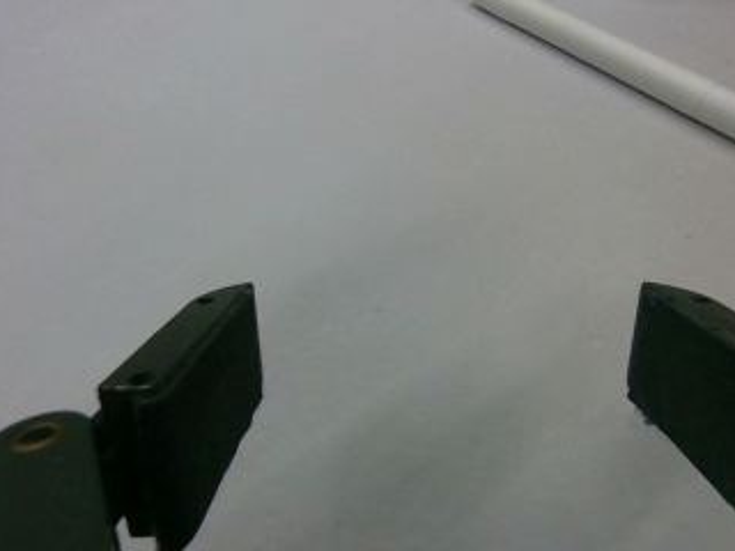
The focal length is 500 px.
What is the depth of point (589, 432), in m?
0.128
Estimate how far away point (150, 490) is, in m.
0.065
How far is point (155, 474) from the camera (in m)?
0.064
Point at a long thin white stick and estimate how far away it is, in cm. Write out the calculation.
Location: (637, 70)
Edge pixels: (626, 84), (643, 49)
Size in the image = √((643 − 626)² + (84 − 49)²) = 39 px
Real size ≈ 1.5 cm
Distance = focal length × real size ÷ size in the image = 500 × 1.5 ÷ 39 = 19.2 cm
